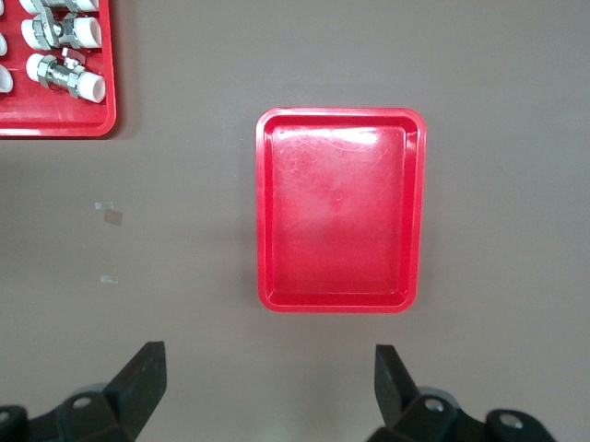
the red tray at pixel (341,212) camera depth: 59.7 cm
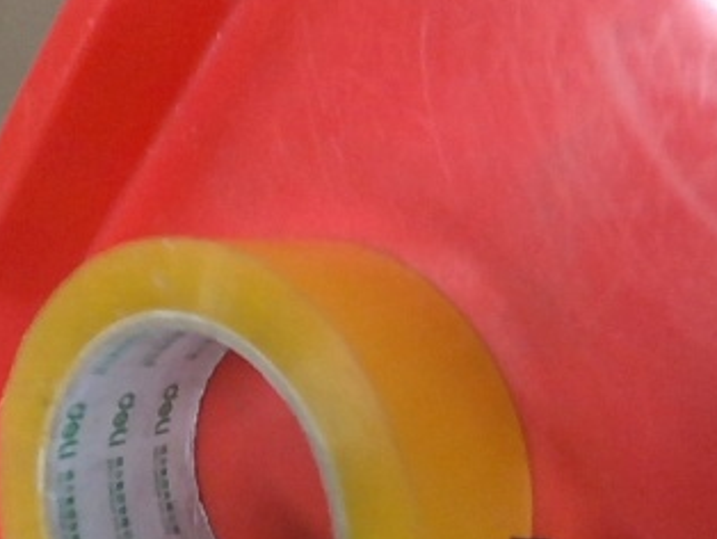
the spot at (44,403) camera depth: 19.8 cm
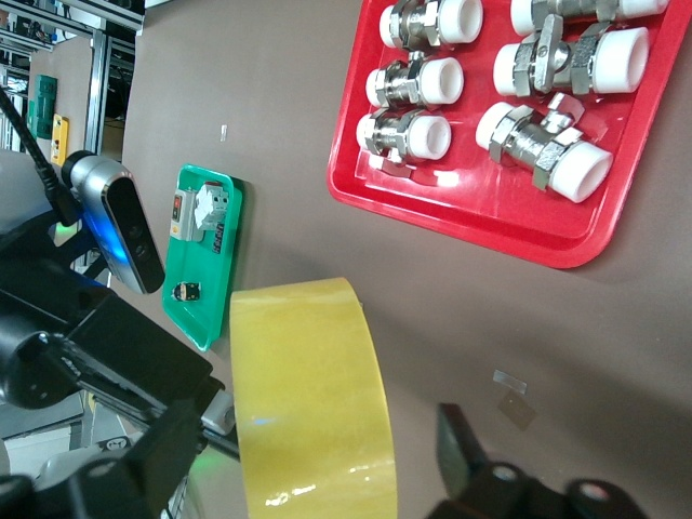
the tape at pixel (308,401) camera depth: 17.0 cm
